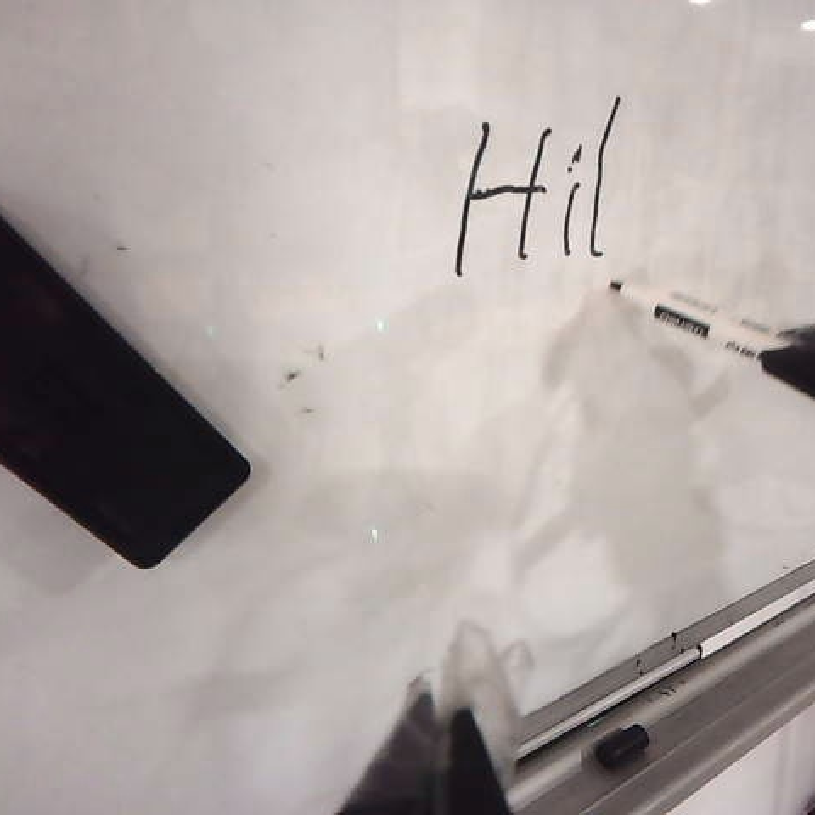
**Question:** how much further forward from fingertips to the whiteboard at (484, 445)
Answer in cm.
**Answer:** Around 24.8 centimeters forward.

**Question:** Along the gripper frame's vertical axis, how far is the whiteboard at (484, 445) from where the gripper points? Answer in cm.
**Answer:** It's 11.4 centimeters down in the gripper's frame.

